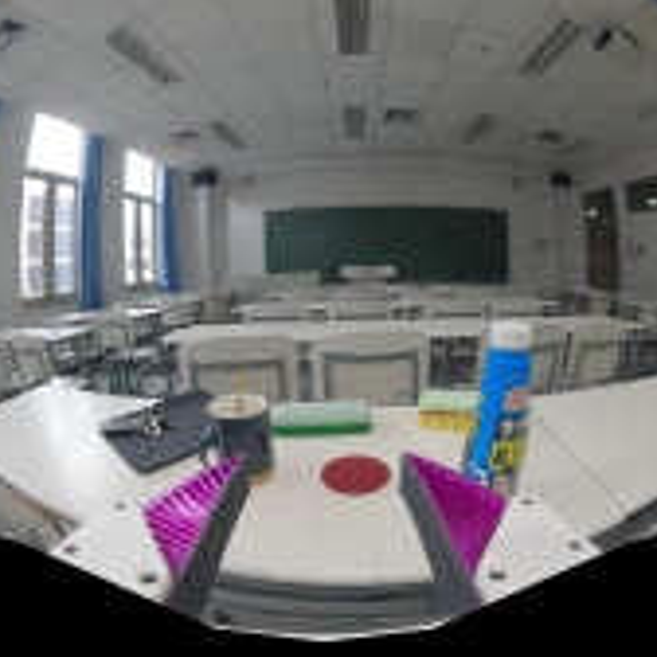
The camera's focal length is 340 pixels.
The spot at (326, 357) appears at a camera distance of 1.2 metres.
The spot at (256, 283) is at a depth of 4.4 metres.
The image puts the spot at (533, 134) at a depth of 3.5 metres.
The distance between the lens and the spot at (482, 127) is 3.6 metres.
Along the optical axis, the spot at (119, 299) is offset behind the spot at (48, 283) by 1.2 metres.
